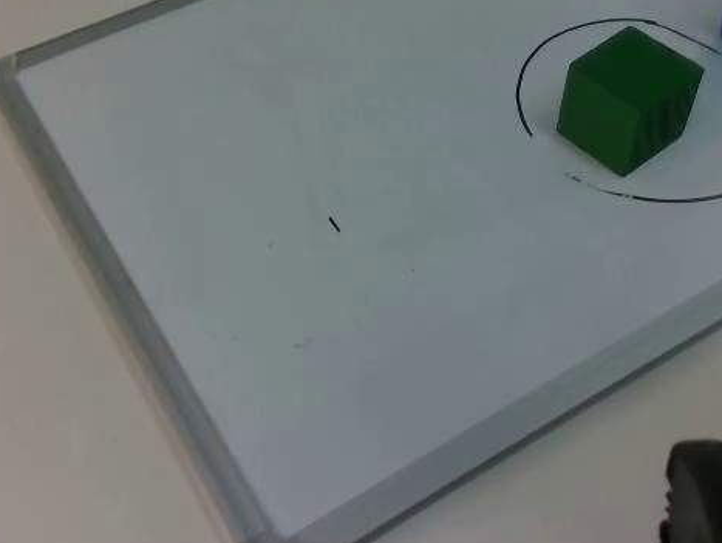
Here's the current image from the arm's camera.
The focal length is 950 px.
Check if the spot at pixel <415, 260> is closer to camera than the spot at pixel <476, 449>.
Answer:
Nope
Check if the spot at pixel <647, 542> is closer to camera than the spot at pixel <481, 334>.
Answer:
Yep
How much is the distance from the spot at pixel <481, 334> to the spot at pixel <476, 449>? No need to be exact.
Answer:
Roughly 6 cm
